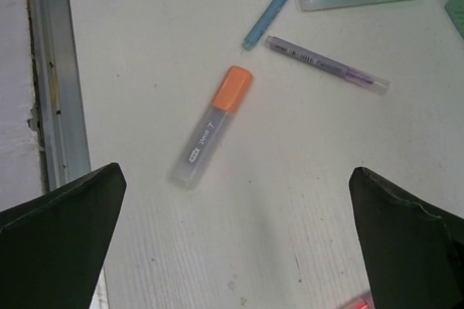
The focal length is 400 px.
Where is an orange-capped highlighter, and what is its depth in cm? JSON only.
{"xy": [214, 126], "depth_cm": 34.3}
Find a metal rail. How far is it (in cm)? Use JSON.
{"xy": [46, 66], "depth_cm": 37.9}
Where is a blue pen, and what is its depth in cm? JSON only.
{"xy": [278, 2], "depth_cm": 37.7}
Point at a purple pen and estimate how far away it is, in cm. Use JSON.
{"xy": [326, 63], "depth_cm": 36.0}
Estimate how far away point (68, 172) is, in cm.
35.0
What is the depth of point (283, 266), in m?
0.320
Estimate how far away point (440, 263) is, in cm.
8.1
